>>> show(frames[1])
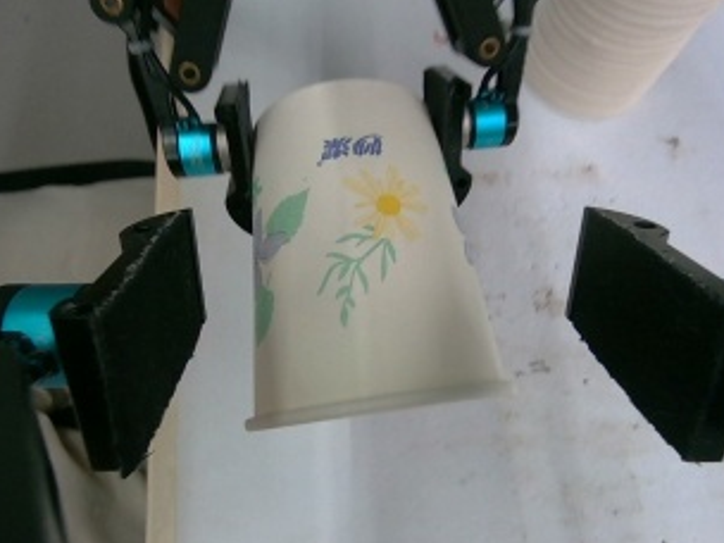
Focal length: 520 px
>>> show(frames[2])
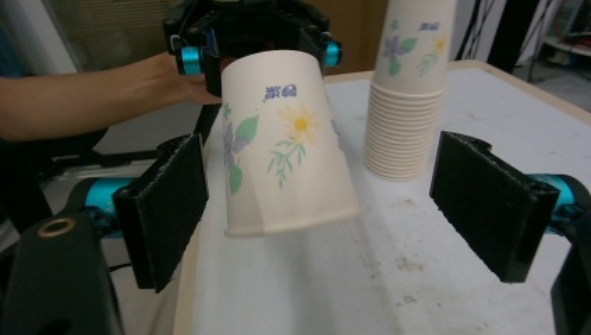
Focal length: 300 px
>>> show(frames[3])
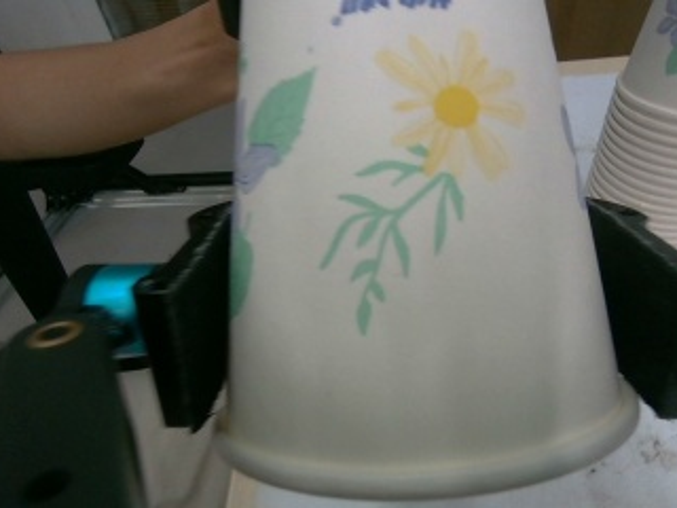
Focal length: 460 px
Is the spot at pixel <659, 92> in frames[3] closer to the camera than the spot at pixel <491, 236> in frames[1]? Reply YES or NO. YES.
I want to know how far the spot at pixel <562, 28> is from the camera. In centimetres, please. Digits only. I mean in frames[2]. 217.5
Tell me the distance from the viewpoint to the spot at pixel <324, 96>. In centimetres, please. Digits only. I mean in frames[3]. 7.0
